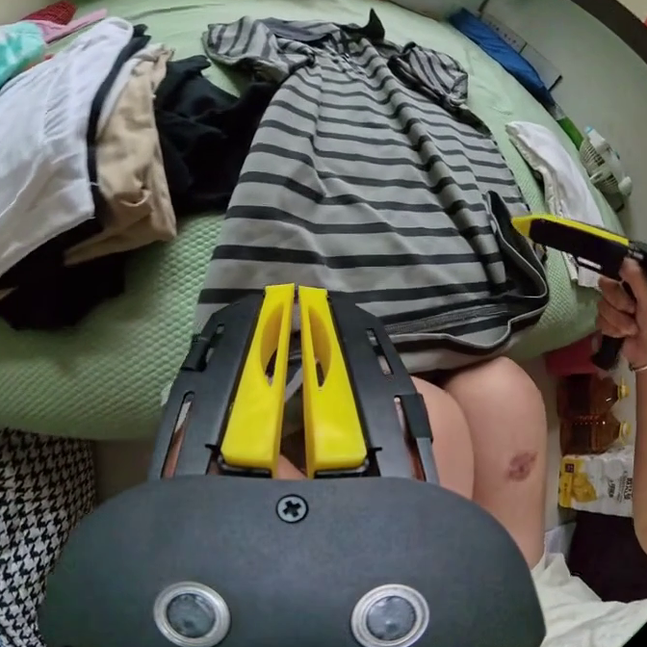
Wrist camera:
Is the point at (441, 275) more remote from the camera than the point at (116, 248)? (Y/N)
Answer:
Y
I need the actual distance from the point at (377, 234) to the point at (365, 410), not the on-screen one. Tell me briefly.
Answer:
About 8.6 inches apart.
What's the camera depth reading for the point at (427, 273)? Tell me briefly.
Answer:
About 10.7 inches.
